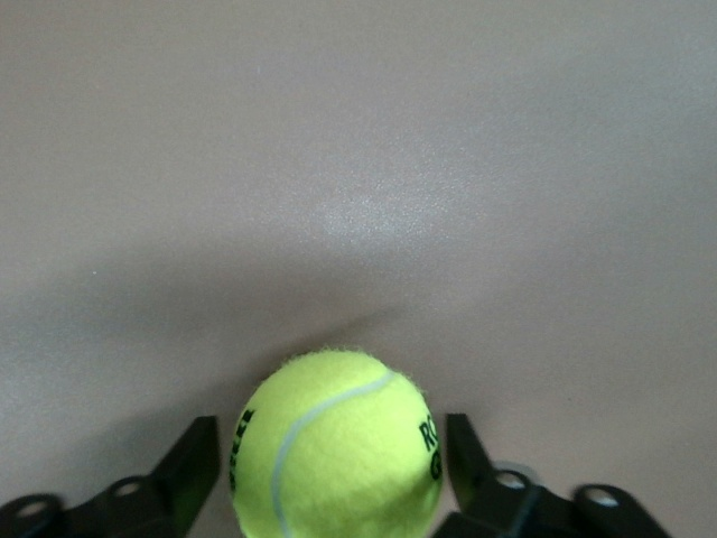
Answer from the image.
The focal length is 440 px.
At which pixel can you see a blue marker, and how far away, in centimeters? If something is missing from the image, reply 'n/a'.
n/a
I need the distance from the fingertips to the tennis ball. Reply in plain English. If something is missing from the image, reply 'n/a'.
Right now, the tennis ball is 5.5 cm from the gripper tips.
